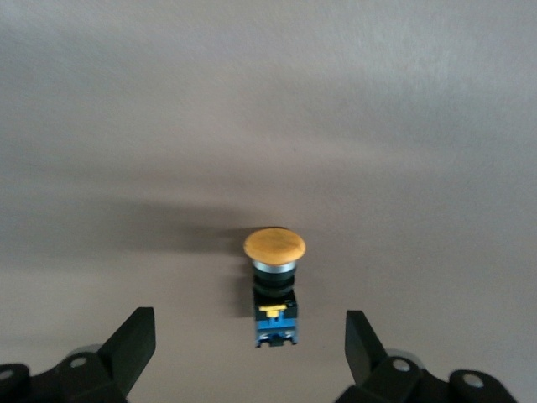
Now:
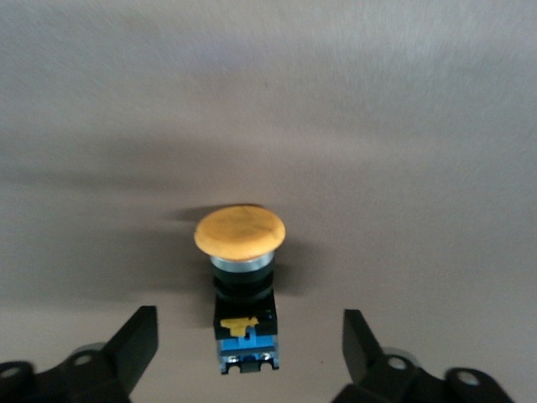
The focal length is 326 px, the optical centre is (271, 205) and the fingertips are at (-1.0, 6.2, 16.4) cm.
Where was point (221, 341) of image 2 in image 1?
[258, 322]
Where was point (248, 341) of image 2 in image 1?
[277, 322]
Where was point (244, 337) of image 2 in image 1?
[275, 318]
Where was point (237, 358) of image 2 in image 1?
[267, 336]
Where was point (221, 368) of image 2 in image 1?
[255, 343]
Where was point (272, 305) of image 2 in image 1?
[293, 296]
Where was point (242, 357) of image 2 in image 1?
[270, 335]
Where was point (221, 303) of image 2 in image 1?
[257, 294]
